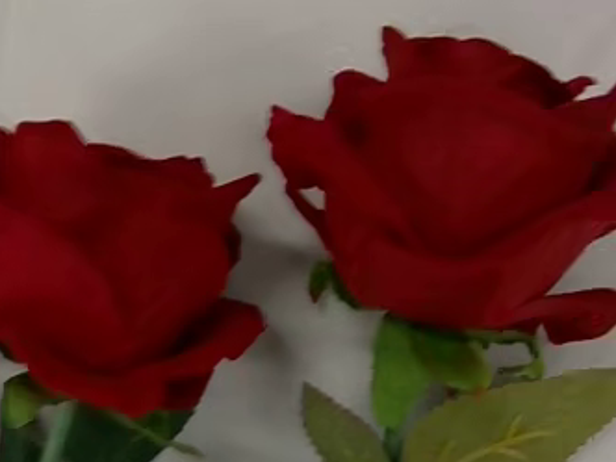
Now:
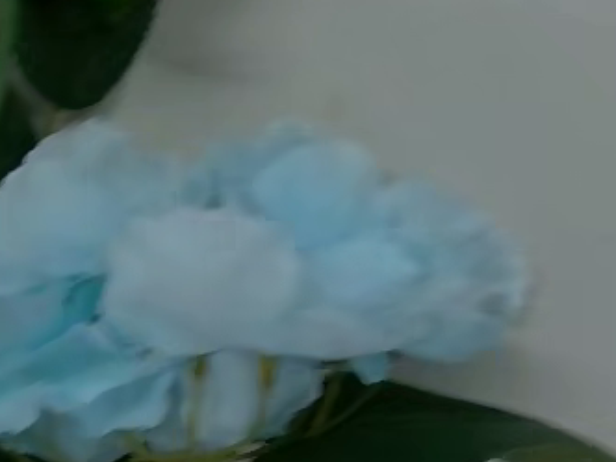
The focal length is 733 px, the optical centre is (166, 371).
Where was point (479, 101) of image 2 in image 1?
out of view
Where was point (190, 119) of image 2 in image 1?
out of view
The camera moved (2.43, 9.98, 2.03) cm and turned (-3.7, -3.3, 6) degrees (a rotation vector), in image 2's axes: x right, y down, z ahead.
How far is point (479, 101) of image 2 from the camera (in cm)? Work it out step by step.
Same point in image 1: out of view, so can't triangulate
Depth: about 18.9 cm
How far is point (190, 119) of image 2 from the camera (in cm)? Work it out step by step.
Same point in image 1: out of view, so can't triangulate
Depth: about 21.3 cm
